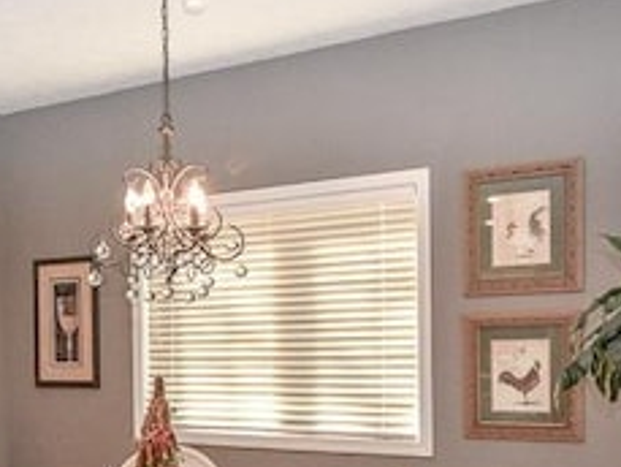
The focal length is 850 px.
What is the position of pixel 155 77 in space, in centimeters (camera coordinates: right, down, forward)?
(-85, -83, 464)

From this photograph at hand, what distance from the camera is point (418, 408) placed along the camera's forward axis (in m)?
3.88

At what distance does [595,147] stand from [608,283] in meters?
0.57

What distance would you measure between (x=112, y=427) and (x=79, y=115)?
180 cm

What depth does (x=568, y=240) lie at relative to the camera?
3.70 metres

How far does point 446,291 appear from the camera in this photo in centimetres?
392

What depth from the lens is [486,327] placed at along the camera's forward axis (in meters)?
3.80

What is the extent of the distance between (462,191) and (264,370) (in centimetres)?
132

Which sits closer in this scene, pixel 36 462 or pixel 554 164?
pixel 554 164

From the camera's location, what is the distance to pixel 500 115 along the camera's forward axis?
3.90 meters

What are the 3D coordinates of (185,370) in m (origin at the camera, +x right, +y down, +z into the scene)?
(-0.68, 0.75, 4.50)

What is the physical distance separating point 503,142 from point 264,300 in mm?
1376

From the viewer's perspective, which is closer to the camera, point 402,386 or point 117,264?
point 402,386

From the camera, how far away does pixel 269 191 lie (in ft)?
14.2

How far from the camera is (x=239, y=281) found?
4.41m

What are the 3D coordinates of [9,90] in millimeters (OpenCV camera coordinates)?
(-1699, -789, 4742)

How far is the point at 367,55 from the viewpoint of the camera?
4.19 m

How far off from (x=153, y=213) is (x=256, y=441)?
1836mm

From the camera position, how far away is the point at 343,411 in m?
4.07

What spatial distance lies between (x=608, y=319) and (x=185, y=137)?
104 inches
